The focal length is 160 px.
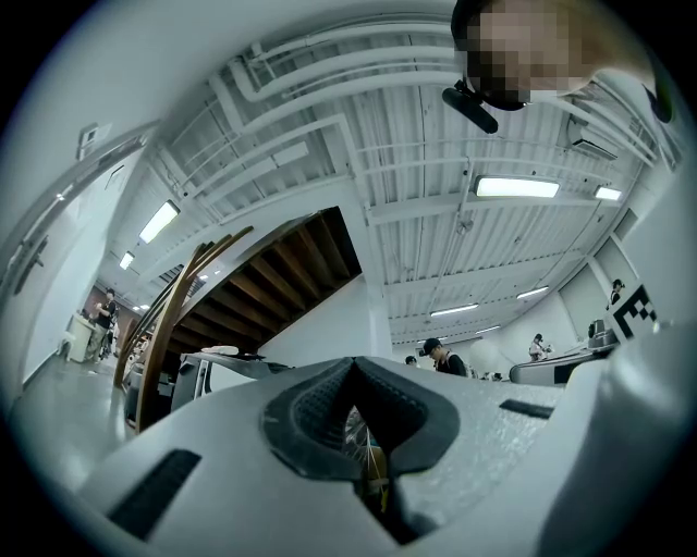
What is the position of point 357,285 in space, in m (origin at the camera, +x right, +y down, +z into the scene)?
(0.107, 0.146, 2.518)

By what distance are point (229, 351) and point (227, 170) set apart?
1.46 m

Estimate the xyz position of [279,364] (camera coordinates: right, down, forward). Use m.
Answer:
(-0.805, 1.005, 1.635)

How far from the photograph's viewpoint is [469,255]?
241.2cm

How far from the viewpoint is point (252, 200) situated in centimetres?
158.6

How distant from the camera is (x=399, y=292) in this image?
10.502 ft

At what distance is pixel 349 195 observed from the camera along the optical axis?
1.37 metres

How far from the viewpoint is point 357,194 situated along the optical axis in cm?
136.4

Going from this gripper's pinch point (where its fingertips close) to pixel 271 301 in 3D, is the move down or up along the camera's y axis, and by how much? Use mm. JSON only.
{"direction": "down", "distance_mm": 277}

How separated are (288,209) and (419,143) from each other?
136.3cm

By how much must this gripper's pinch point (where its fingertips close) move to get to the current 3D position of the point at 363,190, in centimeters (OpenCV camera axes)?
(9.6, -77.5, 118.2)

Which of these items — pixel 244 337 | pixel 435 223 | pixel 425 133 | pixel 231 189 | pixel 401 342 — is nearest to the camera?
pixel 425 133

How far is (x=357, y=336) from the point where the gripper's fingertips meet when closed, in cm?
213.2

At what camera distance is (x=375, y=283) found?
2.58 m

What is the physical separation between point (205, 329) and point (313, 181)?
82.59 inches

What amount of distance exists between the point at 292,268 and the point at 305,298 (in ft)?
2.35

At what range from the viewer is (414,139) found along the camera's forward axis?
1148 mm

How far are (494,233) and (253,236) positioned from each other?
3.30 meters

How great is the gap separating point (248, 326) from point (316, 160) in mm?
2220

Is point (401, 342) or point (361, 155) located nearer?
point (361, 155)

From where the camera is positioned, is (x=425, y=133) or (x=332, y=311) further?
(x=332, y=311)

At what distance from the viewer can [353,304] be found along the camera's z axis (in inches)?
93.14

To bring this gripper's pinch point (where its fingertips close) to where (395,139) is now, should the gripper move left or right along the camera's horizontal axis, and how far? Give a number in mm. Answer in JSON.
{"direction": "right", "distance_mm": 384}

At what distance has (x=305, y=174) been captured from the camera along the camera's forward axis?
142.1 centimetres

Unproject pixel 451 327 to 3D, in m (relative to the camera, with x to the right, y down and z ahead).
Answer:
(3.577, 1.852, 5.175)

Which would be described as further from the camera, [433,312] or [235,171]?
[433,312]

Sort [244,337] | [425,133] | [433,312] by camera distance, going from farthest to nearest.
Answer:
[433,312] > [244,337] > [425,133]
